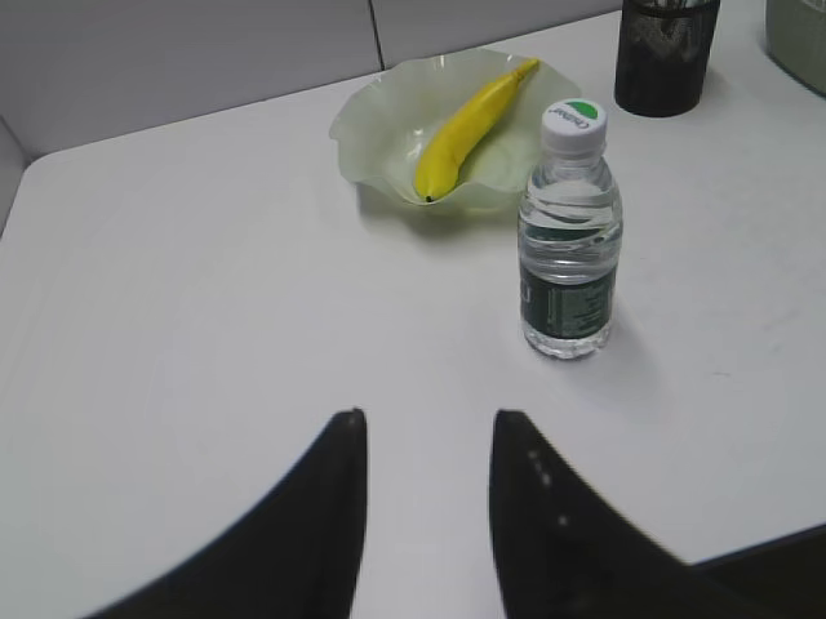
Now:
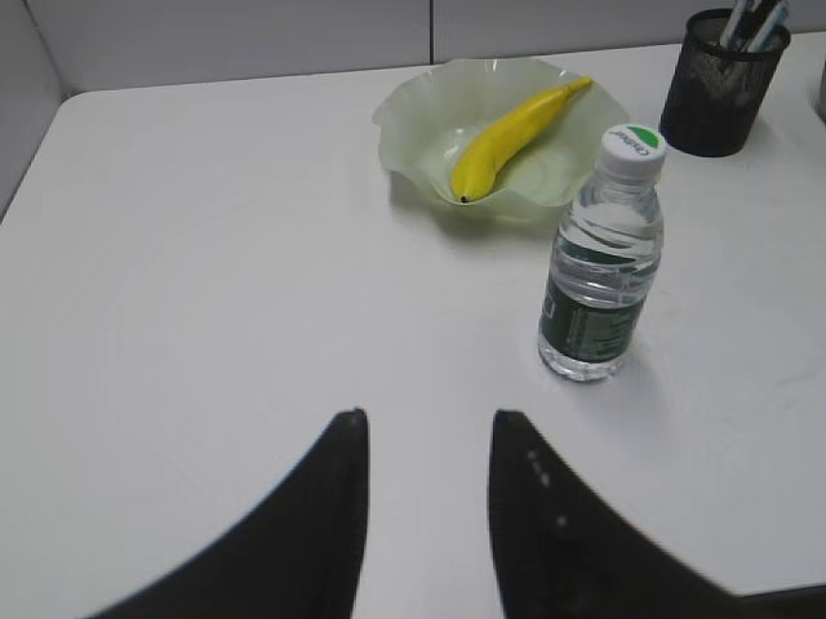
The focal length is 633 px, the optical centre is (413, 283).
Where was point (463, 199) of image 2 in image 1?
[429, 198]
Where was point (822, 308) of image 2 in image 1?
[798, 248]
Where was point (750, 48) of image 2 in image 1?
[688, 3]
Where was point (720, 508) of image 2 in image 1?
[724, 461]
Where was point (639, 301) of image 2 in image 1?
[610, 270]
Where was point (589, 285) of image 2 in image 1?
[558, 264]
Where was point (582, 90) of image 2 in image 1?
[531, 72]
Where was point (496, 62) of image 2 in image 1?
[443, 58]
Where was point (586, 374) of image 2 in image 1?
[574, 351]
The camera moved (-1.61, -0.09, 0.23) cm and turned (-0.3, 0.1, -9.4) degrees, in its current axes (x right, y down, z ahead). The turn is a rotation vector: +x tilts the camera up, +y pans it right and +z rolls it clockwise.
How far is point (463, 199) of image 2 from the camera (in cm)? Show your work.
Same point in image 1: (429, 198)
Lens distortion: small
Corrected for the turn = (429, 198) rotated by (0.3, -0.1, 9.4) degrees = (442, 198)
Disparity in x = 442 - 463 = -21 px
Pixels from centre = 442 - 413 = 29 px
Depth = (focal length * move right - pixels from centre * move ahead) / disparity = (633 * (-1.61) - 29 * 0.23) / (-21) = (-1019.13 - 6.67) / (-21) = -1025.8 / (-21) = 48.8 cm
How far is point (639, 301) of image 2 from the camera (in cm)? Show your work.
Same point in image 1: (610, 270)
Lens distortion: small
Corrected for the turn = (610, 270) rotated by (0.3, -0.1, 9.4) degrees = (609, 299)
Disparity in x = 609 - 639 = -30 px
Pixels from centre = 609 - 413 = 196 px
Depth = (focal length * move right - pixels from centre * move ahead) / disparity = (633 * (-1.61) - 196 * 0.23) / (-30) = (-1019.13 - 45.08) / (-30) = -1064.21 / (-30) = 35.5 cm
